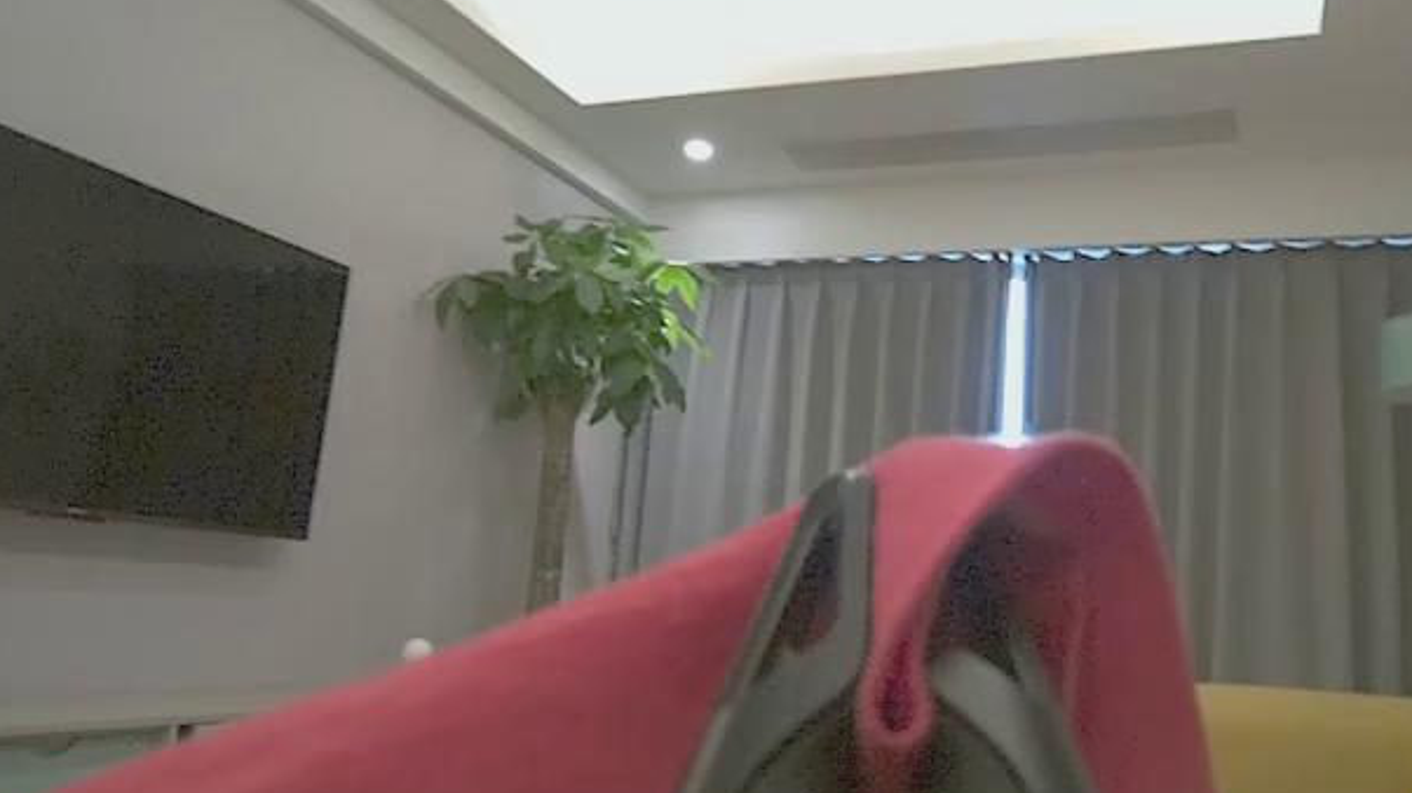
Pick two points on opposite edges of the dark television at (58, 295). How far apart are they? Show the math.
Real size ≈ 70.5 cm
Edge pixels: (8, 504), (91, 164)
Apparent size = √((91 − 8)² + (504 − 164)²) = 350 px
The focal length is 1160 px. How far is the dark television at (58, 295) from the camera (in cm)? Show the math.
Depth = focal length × real size ÷ apparent size = 1160 × 70.5 ÷ 350 = 233.7 cm
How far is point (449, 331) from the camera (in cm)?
348.0
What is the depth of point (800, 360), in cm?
422.0
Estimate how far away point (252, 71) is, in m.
2.821
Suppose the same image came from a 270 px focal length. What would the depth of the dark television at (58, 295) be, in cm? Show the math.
Depth = focal length × real size ÷ apparent size = 270 × 70.5 ÷ 350 = 54.4 cm
